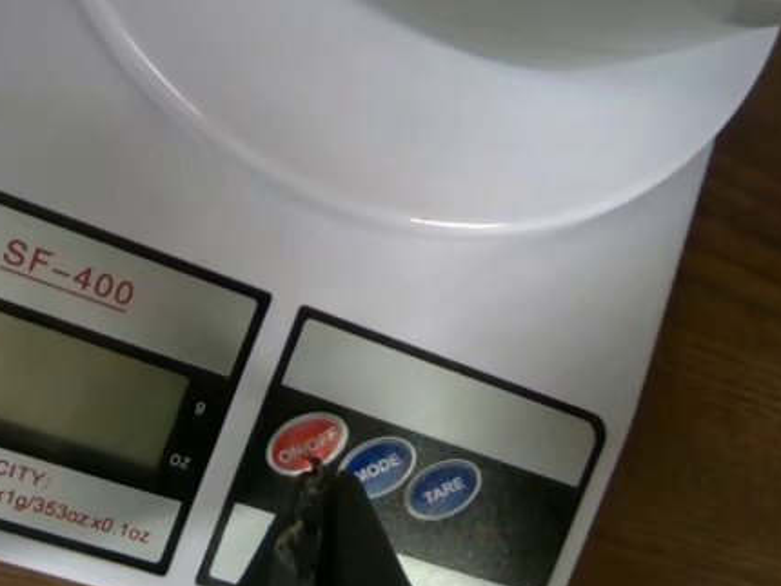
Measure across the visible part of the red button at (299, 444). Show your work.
Actual size ≈ 1.6 cm
Edge pixels: (267, 456), (346, 428)
Size in pixels = √((346 − 267)² + (456 − 428)²) = 84 px
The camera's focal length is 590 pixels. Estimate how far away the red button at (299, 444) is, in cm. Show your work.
Depth = focal length × actual size ÷ size in pixels = 590 × 1.6 ÷ 84 = 11.2 cm
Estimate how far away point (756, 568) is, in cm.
15.2
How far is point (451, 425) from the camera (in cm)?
11.6
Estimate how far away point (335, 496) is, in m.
0.083
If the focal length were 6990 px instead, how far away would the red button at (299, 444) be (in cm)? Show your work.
Depth = focal length × actual size ÷ size in pixels = 6990 × 1.6 ÷ 84 = 133.1 cm
